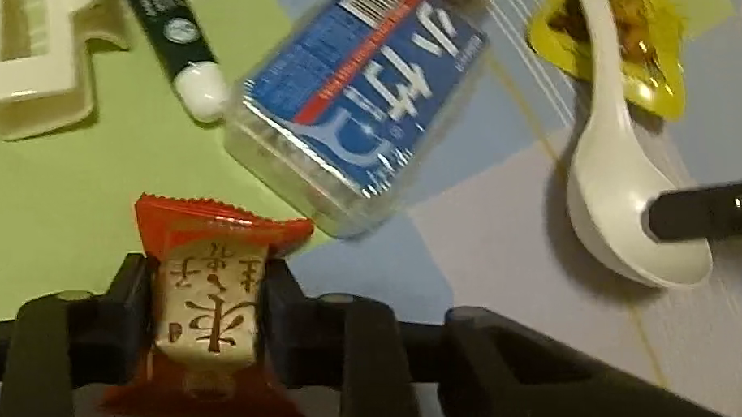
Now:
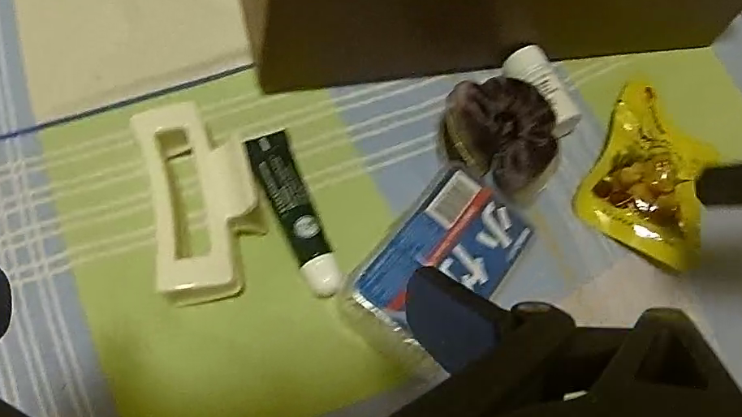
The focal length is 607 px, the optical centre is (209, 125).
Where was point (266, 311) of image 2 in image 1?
[129, 146]
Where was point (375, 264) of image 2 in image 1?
[274, 65]
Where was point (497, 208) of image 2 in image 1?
[435, 11]
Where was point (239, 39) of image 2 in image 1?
out of view
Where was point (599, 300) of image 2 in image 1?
[570, 151]
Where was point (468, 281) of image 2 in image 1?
[406, 94]
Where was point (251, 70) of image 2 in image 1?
out of view
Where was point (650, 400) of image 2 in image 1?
on the gripper
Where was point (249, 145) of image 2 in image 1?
out of view
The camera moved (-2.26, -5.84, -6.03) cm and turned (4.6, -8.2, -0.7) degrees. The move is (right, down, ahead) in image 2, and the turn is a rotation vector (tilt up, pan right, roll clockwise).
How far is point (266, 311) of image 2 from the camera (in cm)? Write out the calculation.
Same point in image 1: (129, 146)
Lens distortion: too large to triangulate
Depth ≈ 25.1 cm
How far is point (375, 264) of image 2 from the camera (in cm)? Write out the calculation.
Same point in image 1: (274, 65)
Lens distortion: too large to triangulate
Depth ≈ 23.0 cm
